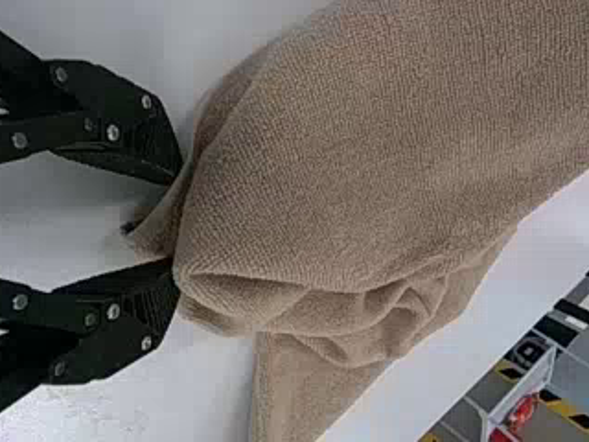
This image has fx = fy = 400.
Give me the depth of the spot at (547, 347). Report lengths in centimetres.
219.8cm
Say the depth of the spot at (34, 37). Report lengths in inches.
6.6in
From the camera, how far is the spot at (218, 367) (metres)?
0.267m
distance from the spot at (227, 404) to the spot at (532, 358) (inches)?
95.6in
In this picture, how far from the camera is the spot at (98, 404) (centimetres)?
22.9cm
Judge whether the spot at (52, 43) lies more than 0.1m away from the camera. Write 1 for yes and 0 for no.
1
